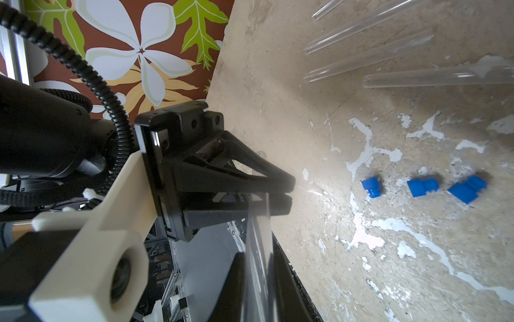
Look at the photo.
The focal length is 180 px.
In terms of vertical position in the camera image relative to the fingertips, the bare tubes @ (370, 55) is further up.
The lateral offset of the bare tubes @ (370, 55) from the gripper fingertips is 5.3 inches to the right.
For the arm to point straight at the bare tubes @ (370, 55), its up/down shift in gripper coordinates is 3.8 inches up.
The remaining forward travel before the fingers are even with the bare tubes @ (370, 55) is 7.2 inches.
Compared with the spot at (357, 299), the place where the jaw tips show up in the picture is higher.
